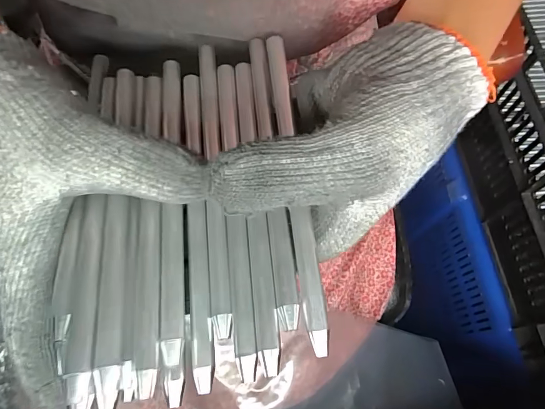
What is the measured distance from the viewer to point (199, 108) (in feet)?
0.666

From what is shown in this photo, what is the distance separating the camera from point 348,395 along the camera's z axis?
364mm

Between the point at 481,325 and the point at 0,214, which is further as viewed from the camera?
the point at 481,325

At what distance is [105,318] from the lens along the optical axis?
0.150 meters

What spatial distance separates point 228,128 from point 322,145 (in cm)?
7.2

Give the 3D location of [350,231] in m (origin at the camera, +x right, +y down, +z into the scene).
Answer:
(0.033, 0.011, 0.165)

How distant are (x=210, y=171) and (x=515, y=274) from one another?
1.626 feet

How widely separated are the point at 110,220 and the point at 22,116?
4.9 centimetres

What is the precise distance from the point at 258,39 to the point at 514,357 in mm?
561

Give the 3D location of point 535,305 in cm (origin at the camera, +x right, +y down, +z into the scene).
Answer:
(32.1, 12.3, 46.3)

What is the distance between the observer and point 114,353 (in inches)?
5.71

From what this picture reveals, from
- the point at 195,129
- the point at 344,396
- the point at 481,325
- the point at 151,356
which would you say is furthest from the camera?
the point at 481,325

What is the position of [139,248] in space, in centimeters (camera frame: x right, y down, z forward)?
(-5.4, 1.8, 16.6)

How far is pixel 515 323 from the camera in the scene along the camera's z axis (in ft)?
1.628

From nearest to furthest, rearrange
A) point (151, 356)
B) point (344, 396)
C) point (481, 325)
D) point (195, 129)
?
point (151, 356), point (195, 129), point (344, 396), point (481, 325)

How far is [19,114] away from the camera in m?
0.152

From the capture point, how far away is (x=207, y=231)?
0.176 meters

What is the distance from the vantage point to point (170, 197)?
0.549ft

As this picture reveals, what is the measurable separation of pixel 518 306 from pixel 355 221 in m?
0.452

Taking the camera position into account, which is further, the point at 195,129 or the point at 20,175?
the point at 195,129

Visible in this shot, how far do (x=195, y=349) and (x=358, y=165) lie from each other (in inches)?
3.68

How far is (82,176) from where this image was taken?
15.7cm
